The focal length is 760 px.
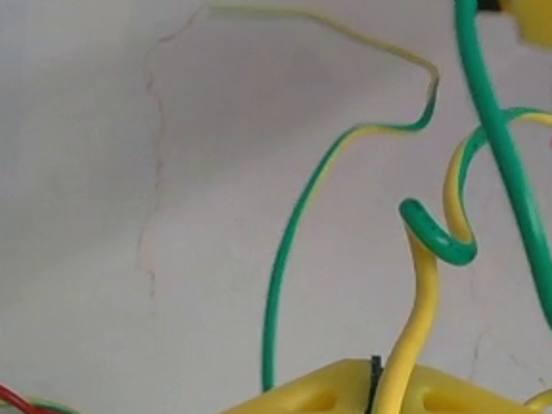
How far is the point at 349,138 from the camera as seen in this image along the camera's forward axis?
0.426 m

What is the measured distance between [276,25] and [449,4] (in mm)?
149

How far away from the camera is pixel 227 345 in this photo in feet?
1.095

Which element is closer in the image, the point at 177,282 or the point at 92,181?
the point at 177,282

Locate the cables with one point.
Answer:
(407,344)

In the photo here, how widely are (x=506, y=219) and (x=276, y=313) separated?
0.503 feet

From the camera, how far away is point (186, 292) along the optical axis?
34.5 cm

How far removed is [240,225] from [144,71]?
111 millimetres

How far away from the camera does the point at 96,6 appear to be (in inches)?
17.55

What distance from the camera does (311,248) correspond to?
0.376 meters

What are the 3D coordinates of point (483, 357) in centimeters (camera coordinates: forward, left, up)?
(36.0, -9.9, -7.2)

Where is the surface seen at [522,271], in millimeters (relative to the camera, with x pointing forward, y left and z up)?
(399, -133, -35)

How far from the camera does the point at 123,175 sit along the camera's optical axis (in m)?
0.376

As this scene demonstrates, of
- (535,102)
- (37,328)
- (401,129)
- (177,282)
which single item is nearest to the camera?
(37,328)

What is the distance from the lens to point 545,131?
47.8cm

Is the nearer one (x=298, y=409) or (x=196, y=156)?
(x=298, y=409)

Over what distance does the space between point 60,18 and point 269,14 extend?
0.128 meters

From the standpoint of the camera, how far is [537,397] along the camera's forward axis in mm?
342
